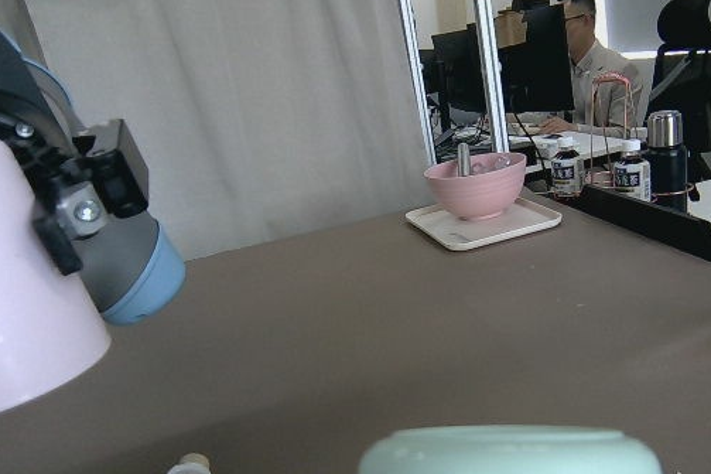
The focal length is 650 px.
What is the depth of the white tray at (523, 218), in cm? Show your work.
True size ≈ 25.5 cm
Opposite edges: (421, 230), (560, 218)
Size in pixels = sqrt((560 - 421)^2 + (230 - 218)^2) = 140 px
Depth = focal length * true size / size in pixels = 650 * 25.5 / 140 = 118.4 cm
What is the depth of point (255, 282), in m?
1.133
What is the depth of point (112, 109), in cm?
171.2
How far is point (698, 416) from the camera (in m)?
0.559
